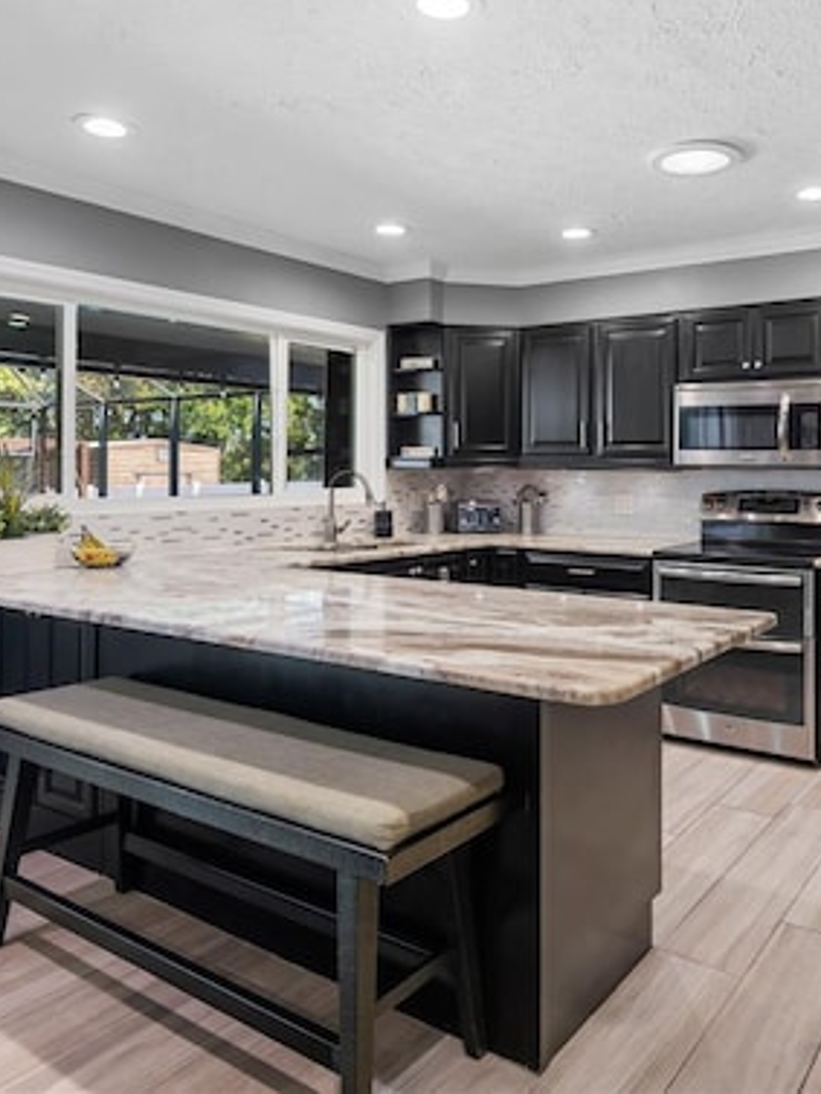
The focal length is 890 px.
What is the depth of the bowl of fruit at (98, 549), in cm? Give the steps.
Opposite edges: (75, 538), (122, 567)
Actual span ≈ 20.8 cm
Span in the image = sqrt((122 - 75)^2 + (567 - 538)^2) = 55 px
Depth = focal length * actual span / span in the image = 890 * 20.8 / 55 = 336.6 cm
